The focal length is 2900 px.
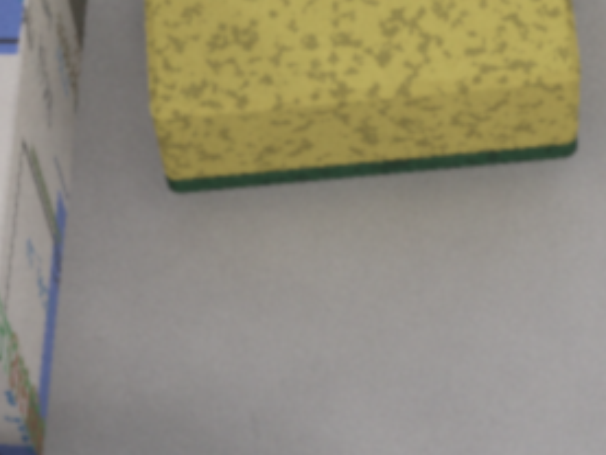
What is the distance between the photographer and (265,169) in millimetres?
644

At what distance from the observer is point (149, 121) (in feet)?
2.170

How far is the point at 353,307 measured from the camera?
0.637 m

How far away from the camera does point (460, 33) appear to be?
0.623m

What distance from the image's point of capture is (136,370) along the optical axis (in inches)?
24.95
